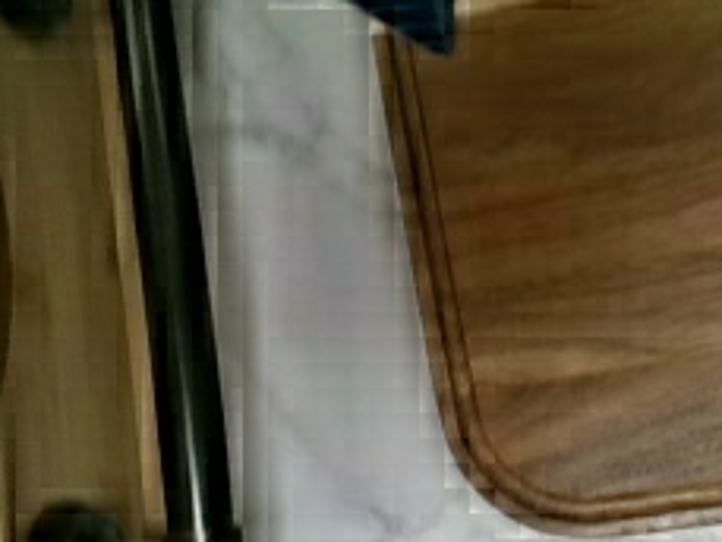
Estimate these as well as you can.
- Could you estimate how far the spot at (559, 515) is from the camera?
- 366 mm
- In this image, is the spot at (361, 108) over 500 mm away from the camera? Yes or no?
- No
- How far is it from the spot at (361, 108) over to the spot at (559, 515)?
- 192 mm
